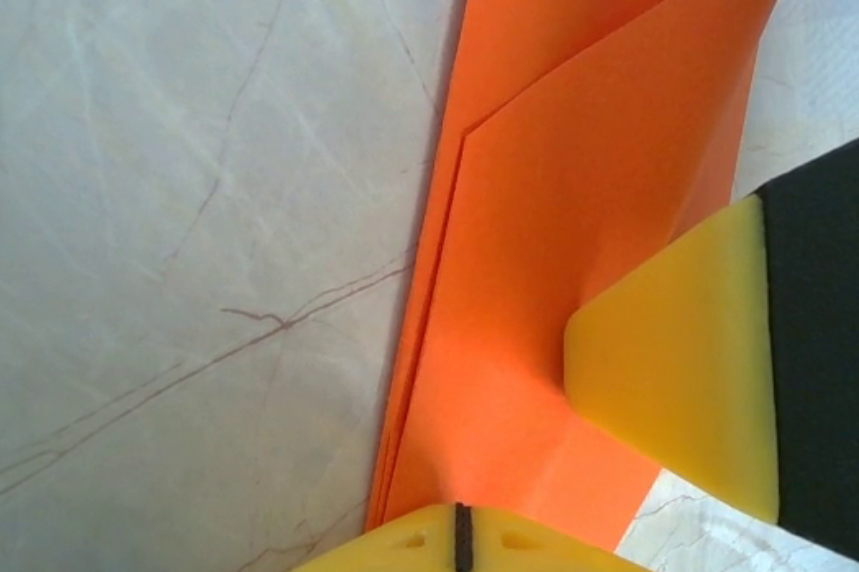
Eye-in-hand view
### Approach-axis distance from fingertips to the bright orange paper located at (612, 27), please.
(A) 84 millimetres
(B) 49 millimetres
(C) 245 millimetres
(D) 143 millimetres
(B)

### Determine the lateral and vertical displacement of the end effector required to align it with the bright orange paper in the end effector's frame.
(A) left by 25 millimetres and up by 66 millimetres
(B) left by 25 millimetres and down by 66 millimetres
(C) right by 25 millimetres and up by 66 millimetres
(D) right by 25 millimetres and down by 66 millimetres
(C)

